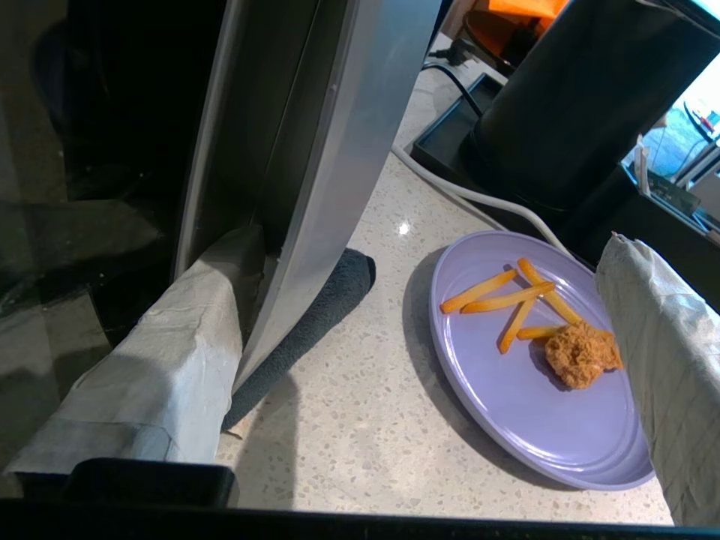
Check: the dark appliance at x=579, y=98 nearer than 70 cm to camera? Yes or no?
Yes
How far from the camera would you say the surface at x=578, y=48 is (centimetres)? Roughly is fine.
Roughly 34 cm
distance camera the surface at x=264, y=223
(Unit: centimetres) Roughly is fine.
Roughly 13 cm
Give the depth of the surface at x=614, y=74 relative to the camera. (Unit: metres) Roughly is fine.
Roughly 0.33 m
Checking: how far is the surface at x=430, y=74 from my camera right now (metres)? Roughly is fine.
Roughly 0.53 m
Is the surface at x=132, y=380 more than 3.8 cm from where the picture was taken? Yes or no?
Yes
